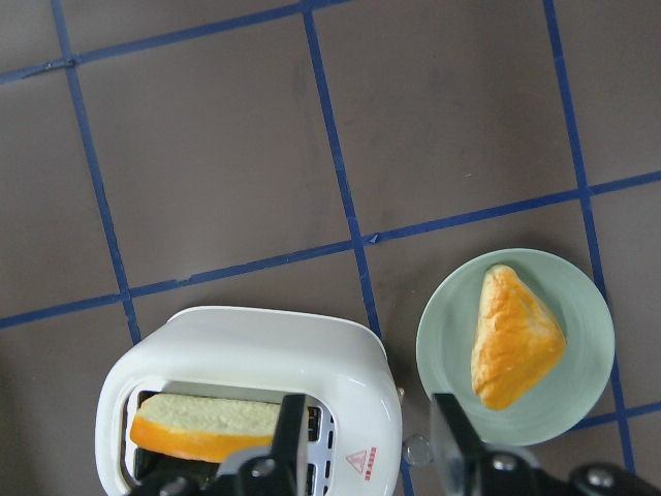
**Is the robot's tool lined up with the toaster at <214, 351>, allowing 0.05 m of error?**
No.

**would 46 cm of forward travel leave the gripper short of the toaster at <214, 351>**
No.

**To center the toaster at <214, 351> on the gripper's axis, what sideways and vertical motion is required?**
Left 0.100 m, down 0.036 m.

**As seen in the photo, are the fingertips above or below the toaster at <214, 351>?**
Below.

